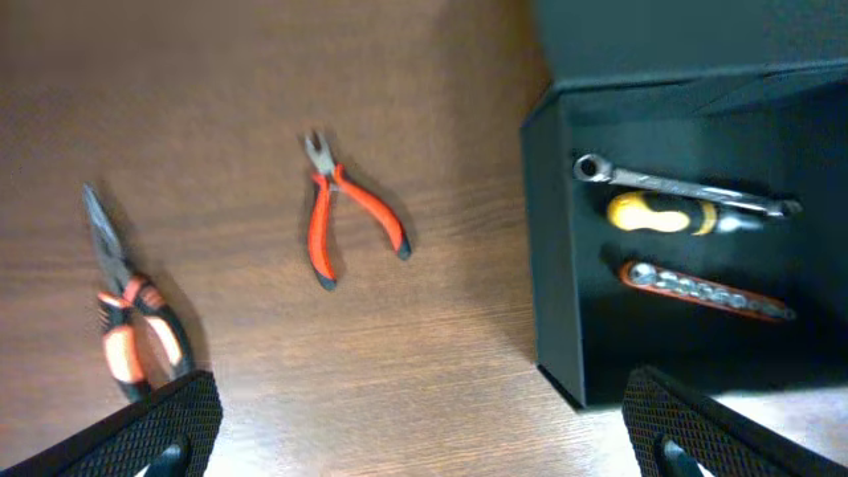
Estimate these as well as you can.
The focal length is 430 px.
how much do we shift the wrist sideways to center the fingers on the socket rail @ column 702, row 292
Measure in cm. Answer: right 19.4
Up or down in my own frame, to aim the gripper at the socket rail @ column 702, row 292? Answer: down
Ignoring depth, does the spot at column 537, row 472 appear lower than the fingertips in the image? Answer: yes
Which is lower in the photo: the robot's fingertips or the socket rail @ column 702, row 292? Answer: the robot's fingertips
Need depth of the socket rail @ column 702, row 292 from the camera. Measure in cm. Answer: 29.7
